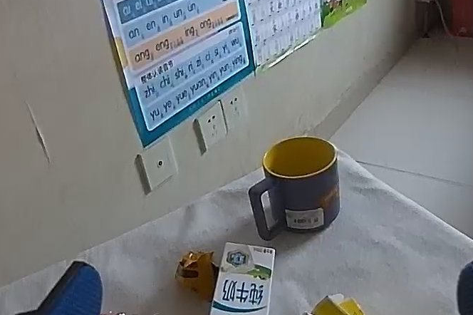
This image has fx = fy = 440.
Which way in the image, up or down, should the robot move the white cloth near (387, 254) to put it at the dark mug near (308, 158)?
up
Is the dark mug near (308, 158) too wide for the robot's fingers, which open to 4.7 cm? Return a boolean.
true
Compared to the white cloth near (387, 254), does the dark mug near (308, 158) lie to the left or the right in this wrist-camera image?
left
